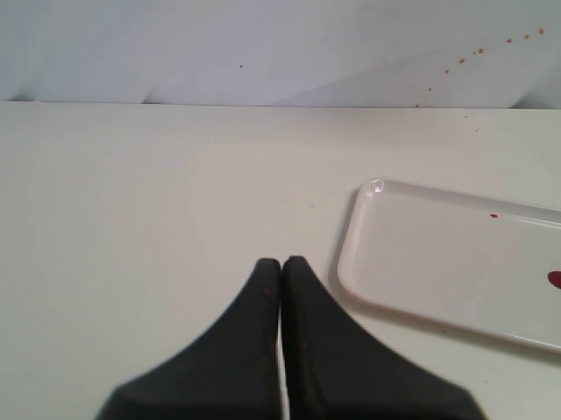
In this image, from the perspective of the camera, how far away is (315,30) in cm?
60.7

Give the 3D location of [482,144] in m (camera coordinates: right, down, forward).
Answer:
(0.275, -0.062, 0.587)

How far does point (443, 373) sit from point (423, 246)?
0.436 ft

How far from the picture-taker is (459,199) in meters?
0.468

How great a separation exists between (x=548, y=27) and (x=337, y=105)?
31.1 centimetres

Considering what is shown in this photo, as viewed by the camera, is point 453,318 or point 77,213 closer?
point 453,318

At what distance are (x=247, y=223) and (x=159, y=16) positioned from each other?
13.61 inches

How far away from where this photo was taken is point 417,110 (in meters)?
0.681

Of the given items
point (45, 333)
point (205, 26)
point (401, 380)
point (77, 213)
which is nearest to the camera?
point (401, 380)

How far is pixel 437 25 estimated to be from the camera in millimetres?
607

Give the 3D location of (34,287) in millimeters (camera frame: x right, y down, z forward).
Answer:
(-202, 80, 361)

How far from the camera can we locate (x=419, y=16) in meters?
0.597

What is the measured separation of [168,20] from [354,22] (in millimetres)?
257

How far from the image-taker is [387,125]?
0.633m

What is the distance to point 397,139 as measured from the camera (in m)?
0.596

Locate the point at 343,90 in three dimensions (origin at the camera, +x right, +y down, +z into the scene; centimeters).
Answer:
(9.9, -15.4, 66.6)

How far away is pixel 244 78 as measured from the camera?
65.3cm

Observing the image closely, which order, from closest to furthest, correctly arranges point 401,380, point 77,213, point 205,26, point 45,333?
1. point 401,380
2. point 45,333
3. point 77,213
4. point 205,26

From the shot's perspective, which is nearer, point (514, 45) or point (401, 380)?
point (401, 380)

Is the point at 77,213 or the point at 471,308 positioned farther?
the point at 77,213

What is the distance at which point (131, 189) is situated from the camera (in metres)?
0.482

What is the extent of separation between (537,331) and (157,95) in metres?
0.577

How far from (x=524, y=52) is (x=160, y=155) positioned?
1.767 feet
